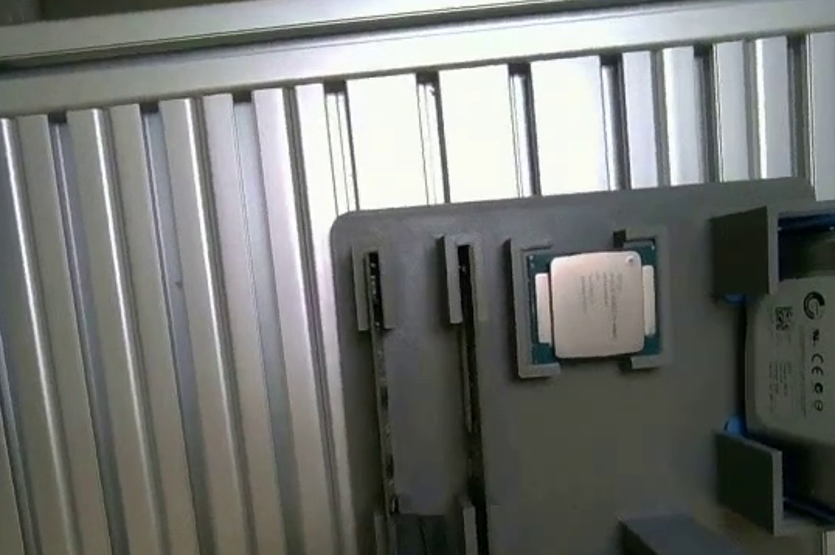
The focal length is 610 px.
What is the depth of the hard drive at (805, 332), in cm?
23.1
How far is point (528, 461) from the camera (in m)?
0.268
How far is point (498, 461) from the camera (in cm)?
26.8
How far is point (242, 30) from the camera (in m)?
0.259
